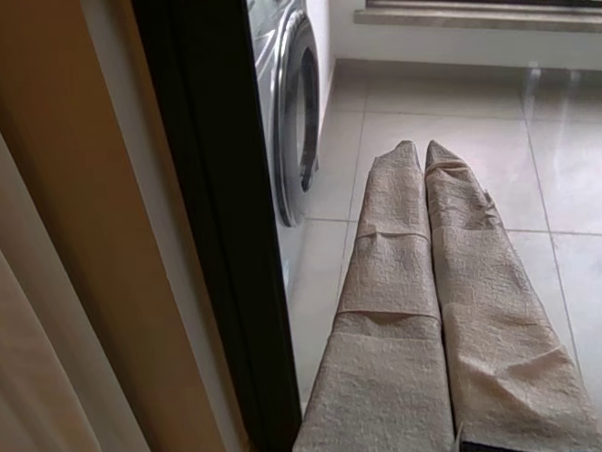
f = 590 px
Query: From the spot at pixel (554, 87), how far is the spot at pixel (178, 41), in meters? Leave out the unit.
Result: 1.68
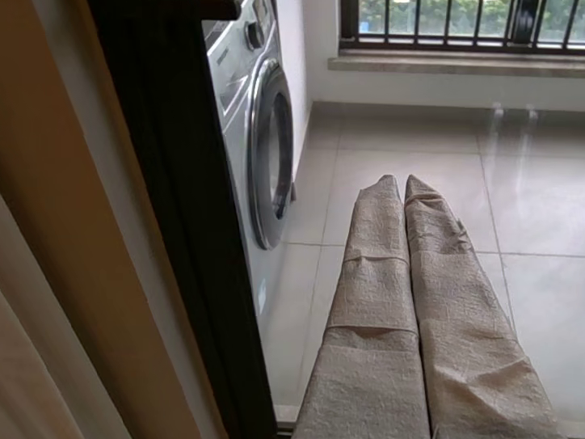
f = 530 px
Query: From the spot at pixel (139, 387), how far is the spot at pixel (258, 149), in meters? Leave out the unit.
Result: 0.52
